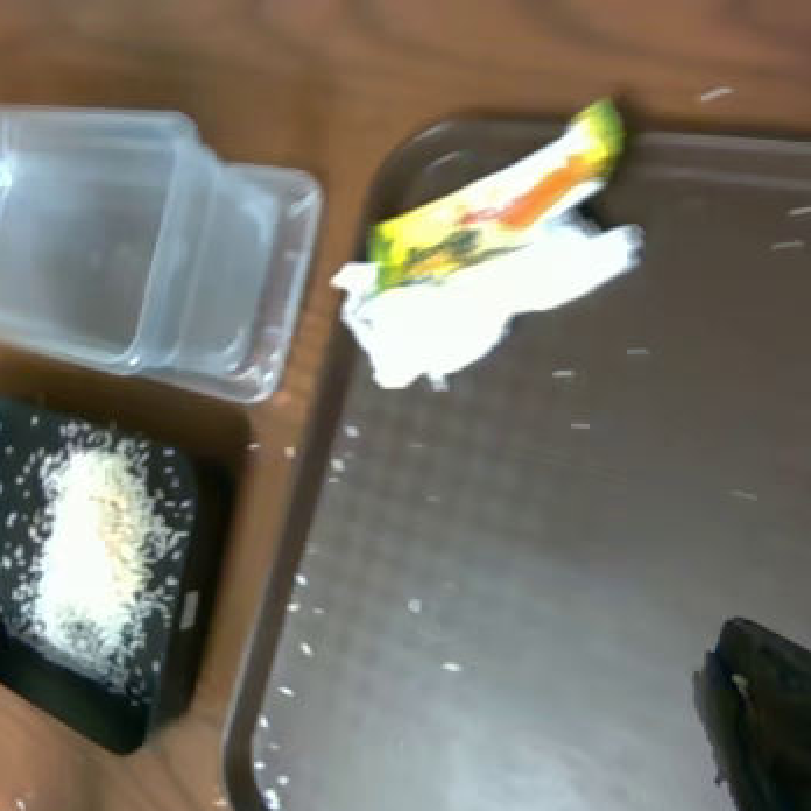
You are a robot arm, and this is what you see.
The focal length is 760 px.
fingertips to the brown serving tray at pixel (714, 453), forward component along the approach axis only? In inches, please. I'd say 8.7 in.
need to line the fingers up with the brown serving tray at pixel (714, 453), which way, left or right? right
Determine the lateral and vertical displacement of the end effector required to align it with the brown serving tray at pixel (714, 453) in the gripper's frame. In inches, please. Go 6.7 in to the right and 3.2 in down.
